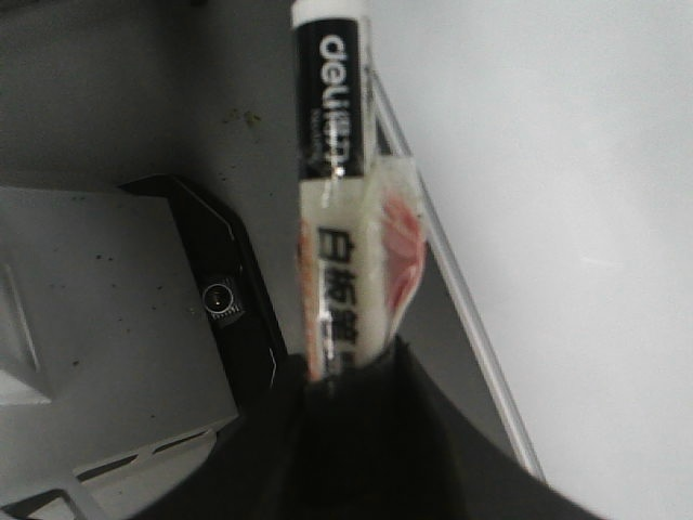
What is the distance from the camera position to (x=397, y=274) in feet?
0.375

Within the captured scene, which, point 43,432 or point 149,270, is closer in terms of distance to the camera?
point 43,432

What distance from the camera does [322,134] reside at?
0.335 ft

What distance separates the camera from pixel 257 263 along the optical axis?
1091 mm

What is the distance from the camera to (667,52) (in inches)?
10.29

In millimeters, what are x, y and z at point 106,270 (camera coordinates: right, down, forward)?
(-287, 28, 650)

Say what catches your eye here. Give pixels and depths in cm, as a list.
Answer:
- grey box [99,314]: 60.8 cm
- black-and-white marker [336,216]: 10.3 cm

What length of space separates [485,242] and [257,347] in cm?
64.6

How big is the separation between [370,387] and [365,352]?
10 millimetres

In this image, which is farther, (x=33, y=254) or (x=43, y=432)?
(x=33, y=254)

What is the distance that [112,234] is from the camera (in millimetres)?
692

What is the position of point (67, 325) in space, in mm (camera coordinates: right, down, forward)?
(-286, 81, 558)

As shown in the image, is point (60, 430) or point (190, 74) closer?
point (60, 430)

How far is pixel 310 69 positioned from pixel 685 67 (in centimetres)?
23.6

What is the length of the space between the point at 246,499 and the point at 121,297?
0.649m

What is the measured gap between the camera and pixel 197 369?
0.772 m

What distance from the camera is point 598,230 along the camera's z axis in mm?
309

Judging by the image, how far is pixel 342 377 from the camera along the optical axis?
98 millimetres
